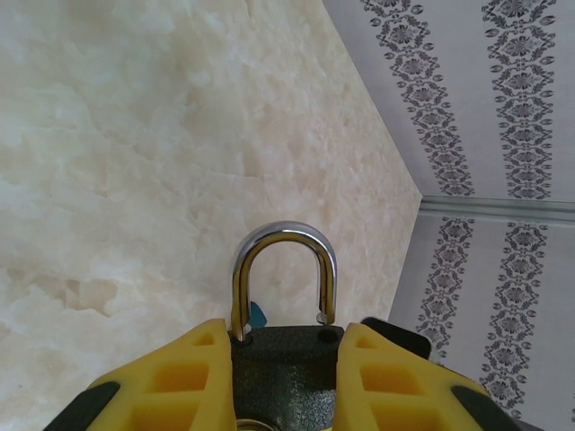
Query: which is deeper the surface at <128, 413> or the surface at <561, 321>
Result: surface at <561, 321>
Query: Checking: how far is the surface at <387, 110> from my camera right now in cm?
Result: 61.2
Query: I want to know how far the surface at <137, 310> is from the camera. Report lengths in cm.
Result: 29.6
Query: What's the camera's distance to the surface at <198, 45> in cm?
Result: 31.6
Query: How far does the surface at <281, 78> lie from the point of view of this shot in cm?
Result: 40.7
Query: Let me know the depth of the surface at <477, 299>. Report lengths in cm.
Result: 71.5
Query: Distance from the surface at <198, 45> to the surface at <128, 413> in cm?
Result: 32.4
